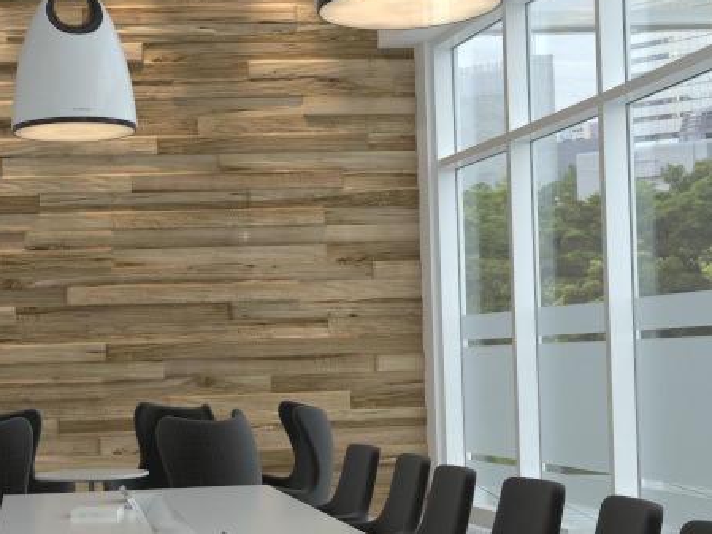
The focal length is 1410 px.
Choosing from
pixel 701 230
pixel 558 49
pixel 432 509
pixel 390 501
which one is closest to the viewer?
pixel 432 509

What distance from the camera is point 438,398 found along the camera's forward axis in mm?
12791

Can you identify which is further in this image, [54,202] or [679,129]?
[54,202]

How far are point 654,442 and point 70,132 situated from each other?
4477 mm

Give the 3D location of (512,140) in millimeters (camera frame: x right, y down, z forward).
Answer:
(1213, -986, 11346)

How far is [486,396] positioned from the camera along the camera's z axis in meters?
12.3

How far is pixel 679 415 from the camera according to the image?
9220 millimetres

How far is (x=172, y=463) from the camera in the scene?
8315mm

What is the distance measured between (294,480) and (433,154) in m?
3.92

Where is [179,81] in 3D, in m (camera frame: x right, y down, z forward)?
(-1.60, -1.68, 12.78)

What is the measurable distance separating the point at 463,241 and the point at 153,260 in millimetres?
2783

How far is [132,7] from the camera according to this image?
1274cm

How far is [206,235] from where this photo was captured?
1272 cm

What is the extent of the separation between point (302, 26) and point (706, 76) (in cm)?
499

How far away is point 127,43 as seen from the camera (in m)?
12.7

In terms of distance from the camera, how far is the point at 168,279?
12.6m

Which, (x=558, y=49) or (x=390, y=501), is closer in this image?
(x=390, y=501)

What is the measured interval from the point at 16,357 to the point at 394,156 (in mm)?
3901

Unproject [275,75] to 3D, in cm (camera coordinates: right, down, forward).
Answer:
(-75, -174, 1294)

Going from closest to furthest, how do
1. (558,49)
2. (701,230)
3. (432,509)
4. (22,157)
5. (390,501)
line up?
(432,509), (390,501), (701,230), (558,49), (22,157)

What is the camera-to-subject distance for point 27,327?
1239cm

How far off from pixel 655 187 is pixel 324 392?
4316 mm

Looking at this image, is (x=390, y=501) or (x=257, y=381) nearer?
(x=390, y=501)
